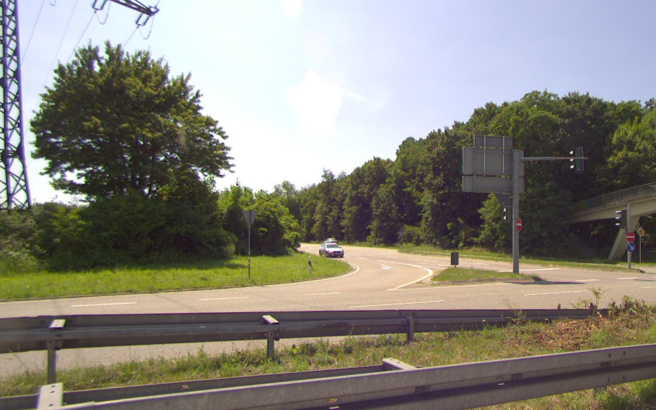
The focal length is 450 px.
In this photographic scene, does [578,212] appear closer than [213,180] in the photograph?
No

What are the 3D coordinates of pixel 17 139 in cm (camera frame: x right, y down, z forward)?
(-1729, -349, 2728)

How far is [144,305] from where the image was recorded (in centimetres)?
1074

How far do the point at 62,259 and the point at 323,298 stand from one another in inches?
518

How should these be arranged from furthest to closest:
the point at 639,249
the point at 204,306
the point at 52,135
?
1. the point at 639,249
2. the point at 52,135
3. the point at 204,306

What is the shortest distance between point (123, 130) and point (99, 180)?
3.93m

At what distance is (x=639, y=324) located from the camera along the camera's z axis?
6290 millimetres

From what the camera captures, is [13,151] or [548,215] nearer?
[13,151]

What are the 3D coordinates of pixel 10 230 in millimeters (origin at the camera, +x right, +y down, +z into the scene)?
(-13421, 1109, 20551)

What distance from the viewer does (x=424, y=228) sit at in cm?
6737

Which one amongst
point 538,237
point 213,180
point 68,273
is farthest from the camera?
point 538,237

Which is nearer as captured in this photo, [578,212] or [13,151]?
[13,151]

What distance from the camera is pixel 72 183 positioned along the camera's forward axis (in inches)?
1115

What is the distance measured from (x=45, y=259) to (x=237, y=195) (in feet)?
49.2

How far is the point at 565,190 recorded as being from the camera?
156ft

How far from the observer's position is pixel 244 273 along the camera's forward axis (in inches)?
750

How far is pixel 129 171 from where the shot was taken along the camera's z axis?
24.0 metres

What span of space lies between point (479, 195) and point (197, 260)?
152 ft

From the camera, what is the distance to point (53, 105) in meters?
24.7

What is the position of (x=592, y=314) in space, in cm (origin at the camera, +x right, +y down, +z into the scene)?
(456, 181, 724)

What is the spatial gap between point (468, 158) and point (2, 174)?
2704cm

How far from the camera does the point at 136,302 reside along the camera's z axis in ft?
37.5

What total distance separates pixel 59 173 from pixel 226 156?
9.74m
